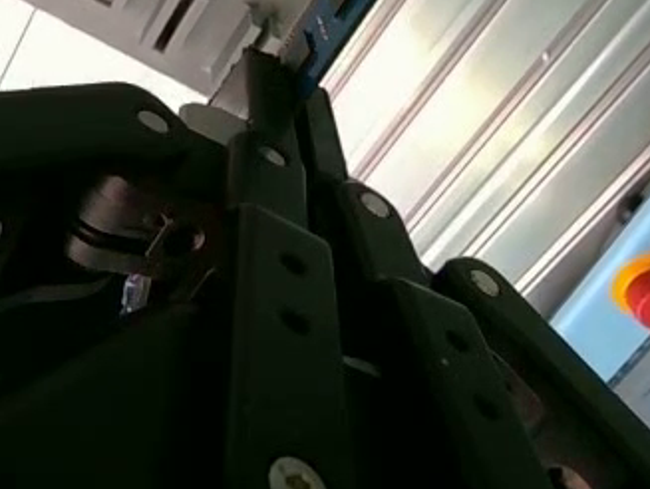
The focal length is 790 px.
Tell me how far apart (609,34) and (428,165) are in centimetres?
10.3

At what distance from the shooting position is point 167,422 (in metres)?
0.076

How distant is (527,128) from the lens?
0.399 meters

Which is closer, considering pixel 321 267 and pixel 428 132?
pixel 321 267

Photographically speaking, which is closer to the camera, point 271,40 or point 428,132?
point 271,40

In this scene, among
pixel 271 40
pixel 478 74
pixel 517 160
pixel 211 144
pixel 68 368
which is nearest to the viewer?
pixel 68 368

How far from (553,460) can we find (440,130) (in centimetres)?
29.1

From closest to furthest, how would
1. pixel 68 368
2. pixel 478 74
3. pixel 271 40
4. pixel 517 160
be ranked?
pixel 68 368, pixel 271 40, pixel 478 74, pixel 517 160

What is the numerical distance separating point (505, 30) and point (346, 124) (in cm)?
8.5

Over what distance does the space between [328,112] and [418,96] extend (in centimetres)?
23.4

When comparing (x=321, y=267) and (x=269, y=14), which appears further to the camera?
(x=269, y=14)

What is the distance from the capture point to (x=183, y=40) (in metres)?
0.343

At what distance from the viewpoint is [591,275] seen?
1.368 ft

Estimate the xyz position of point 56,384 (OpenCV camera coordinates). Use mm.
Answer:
(-25, 13, 73)

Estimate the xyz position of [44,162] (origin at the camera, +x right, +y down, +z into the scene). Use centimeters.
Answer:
(-3.5, -1.0, 9.5)

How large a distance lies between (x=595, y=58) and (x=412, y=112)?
3.44 inches

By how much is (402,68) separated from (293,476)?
1.047 feet

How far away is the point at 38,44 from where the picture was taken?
34.4 cm

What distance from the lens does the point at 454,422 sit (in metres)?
0.088

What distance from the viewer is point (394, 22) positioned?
0.358 m

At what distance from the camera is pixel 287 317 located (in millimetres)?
92

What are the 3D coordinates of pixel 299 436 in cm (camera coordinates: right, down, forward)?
(-0.3, 1.8, 7.6)

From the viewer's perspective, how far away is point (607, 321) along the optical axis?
42.8 cm
